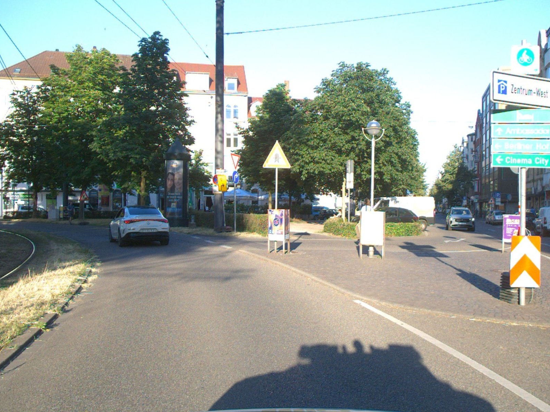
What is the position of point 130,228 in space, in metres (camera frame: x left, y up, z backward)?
(5.10, -0.74, -19.55)

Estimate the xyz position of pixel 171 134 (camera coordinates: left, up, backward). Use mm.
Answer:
(6783, 4465, -36347)

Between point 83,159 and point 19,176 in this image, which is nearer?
point 83,159

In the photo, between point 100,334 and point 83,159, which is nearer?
point 100,334

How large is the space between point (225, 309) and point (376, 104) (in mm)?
25937

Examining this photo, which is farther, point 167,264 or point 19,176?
point 19,176

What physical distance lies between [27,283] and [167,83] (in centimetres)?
2805

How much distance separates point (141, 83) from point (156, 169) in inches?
217

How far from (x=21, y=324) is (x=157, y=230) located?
12.7 meters

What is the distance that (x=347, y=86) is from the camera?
32640 mm

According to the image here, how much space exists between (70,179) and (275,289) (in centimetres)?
3925

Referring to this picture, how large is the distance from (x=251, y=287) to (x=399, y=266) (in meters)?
4.87

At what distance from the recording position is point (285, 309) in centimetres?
823

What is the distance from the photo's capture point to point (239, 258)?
16.1 m

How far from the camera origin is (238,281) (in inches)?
447

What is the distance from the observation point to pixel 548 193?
168ft

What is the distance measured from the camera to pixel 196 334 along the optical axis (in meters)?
6.88

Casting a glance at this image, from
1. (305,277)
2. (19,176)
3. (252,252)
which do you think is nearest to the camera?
(305,277)

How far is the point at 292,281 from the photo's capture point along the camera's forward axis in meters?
11.3

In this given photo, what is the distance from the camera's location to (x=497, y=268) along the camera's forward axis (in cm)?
1465

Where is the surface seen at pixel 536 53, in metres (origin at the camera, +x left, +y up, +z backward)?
(-4.00, 2.22, -8.46)

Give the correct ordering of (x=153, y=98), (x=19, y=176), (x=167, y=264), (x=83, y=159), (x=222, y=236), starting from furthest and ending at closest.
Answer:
(x=19, y=176) > (x=83, y=159) > (x=153, y=98) > (x=222, y=236) > (x=167, y=264)

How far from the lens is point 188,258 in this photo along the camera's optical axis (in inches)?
640
